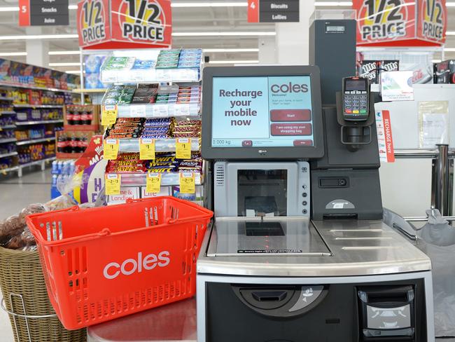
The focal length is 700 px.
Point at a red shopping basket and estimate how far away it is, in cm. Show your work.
Location: (119, 257)
Endpoints: (43, 272), (203, 236)
Size in the image = sqrt((203 - 43)^2 + (272 - 236)^2) = 164 px
Real size: about 45.1 cm
Depth = focal length * real size / size in the image = 700 * 45.1 / 164 = 192.5 cm
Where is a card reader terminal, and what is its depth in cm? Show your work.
Location: (355, 99)
Endpoints: (355, 77), (355, 120)
Size in the image = 120 - 77 = 43 px
Real size: about 13.4 cm
Depth = focal length * real size / size in the image = 700 * 13.4 / 43 = 218.1 cm
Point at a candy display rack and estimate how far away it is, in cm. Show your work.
Location: (152, 113)
Endpoints: (146, 51), (159, 194)
Size in the image = sqrt((159 - 146)^2 + (194 - 51)^2) = 144 px
Real size: about 59.1 cm
Depth = focal length * real size / size in the image = 700 * 59.1 / 144 = 287.3 cm
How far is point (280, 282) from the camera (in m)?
1.807
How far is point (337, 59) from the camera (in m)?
2.460
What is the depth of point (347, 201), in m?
2.224
